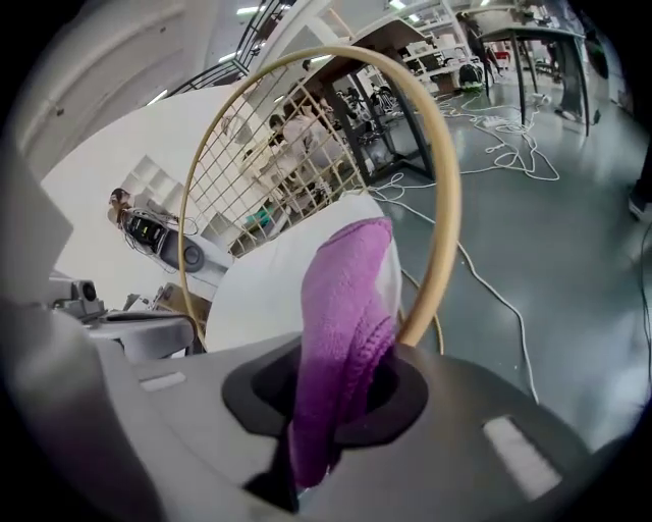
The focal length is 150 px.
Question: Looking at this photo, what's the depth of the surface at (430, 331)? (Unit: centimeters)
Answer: 39.3 centimeters.

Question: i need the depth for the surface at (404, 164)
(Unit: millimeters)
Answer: 853 millimeters.

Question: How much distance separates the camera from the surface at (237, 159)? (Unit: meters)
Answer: 1.850 meters.

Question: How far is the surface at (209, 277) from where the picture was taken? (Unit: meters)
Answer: 1.302 meters.

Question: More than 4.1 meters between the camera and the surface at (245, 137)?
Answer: No.

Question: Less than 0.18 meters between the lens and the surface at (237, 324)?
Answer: No.

